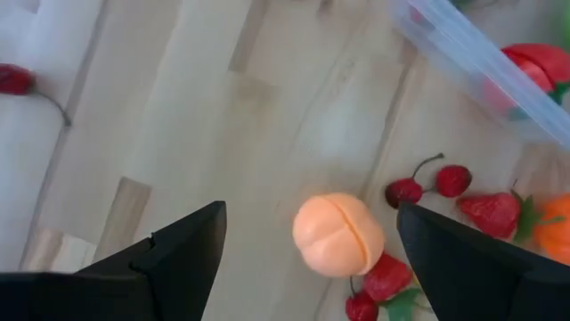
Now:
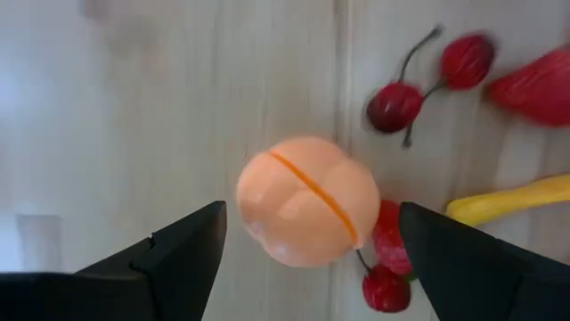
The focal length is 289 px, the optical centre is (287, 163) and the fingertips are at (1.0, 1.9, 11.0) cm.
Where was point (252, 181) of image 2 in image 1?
[309, 213]
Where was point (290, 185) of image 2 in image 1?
[337, 223]
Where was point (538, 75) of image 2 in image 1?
[489, 203]
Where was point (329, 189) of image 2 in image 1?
[360, 232]
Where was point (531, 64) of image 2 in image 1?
[487, 196]
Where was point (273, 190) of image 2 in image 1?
[323, 224]
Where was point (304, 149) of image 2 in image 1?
[349, 203]
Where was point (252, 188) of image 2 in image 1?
[308, 218]
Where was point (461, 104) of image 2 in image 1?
[443, 205]
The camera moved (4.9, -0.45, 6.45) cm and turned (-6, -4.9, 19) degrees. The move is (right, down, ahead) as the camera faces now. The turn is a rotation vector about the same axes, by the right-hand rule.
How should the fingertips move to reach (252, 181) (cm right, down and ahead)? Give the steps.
Same point in image 1: (309, 213)
Lens distortion: small
Without the rotation = (309, 213) rotated by (6, 4.9, -19) degrees = (343, 169)
Shift in x = 343 - 252 = 91 px
Pixels from centre = 343 - 287 = 56 px
Depth = (focal length · move right - pixels from centre · move ahead) / shift = (289 · 4.9 - 56 · 6.45) / 91 = (1416.1 - 361.2) / 91 = 1054.9 / 91 = 11.6 cm
Right of the camera = (x - centre x) · depth / focal length = (252 - 287) · 11.6 / 289 = -1.4 cm
Down from the camera = (y - centre y) · depth / focal length = (181 - 163) · 11.6 / 289 = 0.7 cm
From the fingertips = (right, down, depth) - fingertips = (-1.4, 0.7, 11.6) - (1.0, 1.9, 11.0) = (-2.4, -1.2, 0.6) cm
Between the fingers? maybe
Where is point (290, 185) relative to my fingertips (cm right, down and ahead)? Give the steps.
Same point in image 1: (337, 223)
Lens distortion: small
Without the rotation = (337, 223) rotated by (6, 4.9, -19) degrees = (374, 170)
Shift in x = 374 - 290 = 84 px
Pixels from centre = 374 - 287 = 87 px
Depth = (focal length · move right - pixels from centre · move ahead) / shift = (289 · 4.9 - 87 · 6.45) / 84 = (1416.1 - 561.15) / 84 = 854.95 / 84 = 10.2 cm
Right of the camera = (x - centre x) · depth / focal length = (290 - 287) · 10.2 / 289 = 0.1 cm
Down from the camera = (y - centre y) · depth / focal length = (185 - 163) · 10.2 / 289 = 0.8 cm
From the fingertips = (right, down, depth) - fingertips = (0.1, 0.8, 10.2) - (1.0, 1.9, 11.0) = (-0.9, -1.1, -0.8) cm
Between the fingers? maybe
